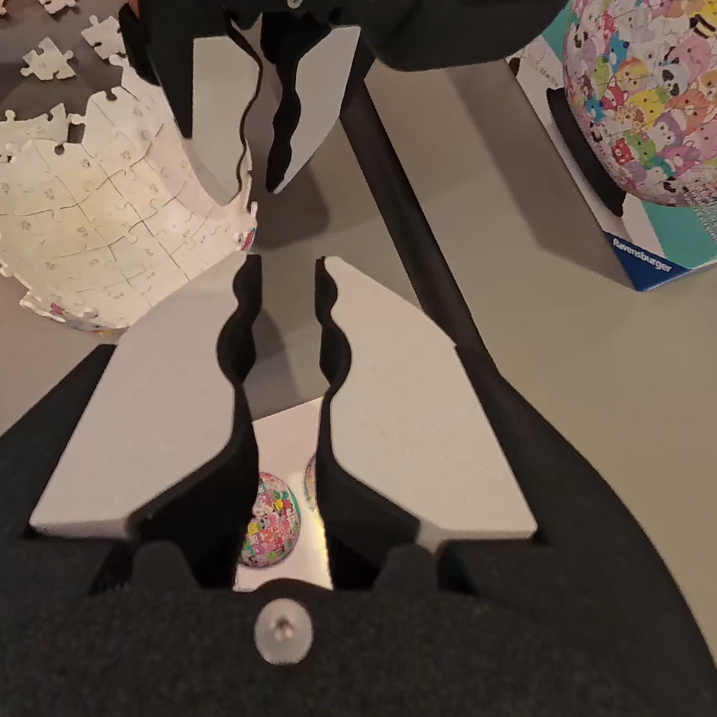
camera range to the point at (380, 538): 2.9 inches
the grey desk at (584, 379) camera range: 10.7 inches
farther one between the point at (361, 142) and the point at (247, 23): the point at (361, 142)
